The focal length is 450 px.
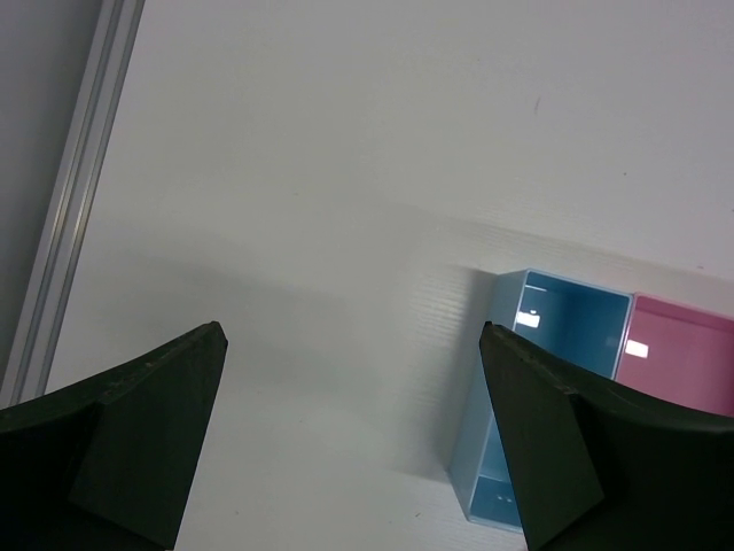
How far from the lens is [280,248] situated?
0.363m

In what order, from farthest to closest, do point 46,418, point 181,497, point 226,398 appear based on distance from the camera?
1. point 226,398
2. point 181,497
3. point 46,418

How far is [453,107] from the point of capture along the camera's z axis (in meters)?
0.371

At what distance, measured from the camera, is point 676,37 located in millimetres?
379

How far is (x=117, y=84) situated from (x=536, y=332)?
40.1 centimetres

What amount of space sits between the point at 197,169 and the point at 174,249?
68 millimetres

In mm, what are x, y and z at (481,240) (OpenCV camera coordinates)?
(89, -29, 366)

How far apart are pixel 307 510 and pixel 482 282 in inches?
8.98

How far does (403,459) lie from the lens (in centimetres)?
35.7

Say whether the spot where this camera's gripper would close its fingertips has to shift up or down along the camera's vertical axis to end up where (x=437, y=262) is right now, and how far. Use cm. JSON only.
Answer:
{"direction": "up", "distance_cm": 3.0}

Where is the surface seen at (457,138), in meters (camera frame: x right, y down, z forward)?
(0.071, -0.113, 0.370)

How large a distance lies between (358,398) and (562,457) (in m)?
0.282

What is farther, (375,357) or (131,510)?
(375,357)

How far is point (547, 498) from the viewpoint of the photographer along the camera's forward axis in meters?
0.096

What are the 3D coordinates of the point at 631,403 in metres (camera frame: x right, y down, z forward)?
(0.045, 0.022, 0.077)

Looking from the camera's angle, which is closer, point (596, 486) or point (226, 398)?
point (596, 486)

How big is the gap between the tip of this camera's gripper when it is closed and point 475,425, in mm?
209

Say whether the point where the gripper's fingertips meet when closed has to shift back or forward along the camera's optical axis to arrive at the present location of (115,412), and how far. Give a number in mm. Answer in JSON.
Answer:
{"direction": "back", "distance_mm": 62}

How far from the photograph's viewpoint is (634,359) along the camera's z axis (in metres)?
0.362

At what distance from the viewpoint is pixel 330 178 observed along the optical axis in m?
0.366

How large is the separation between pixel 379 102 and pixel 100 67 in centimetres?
23.6

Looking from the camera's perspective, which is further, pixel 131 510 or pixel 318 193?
pixel 318 193

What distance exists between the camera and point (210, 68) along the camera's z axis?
36.8 centimetres

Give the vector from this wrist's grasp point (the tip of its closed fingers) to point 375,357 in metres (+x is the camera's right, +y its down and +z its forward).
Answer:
(0.010, 0.047, 0.211)

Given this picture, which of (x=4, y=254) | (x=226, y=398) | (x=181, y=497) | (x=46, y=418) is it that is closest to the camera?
(x=46, y=418)

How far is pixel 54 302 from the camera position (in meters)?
0.360

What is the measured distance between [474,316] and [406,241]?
0.267 feet
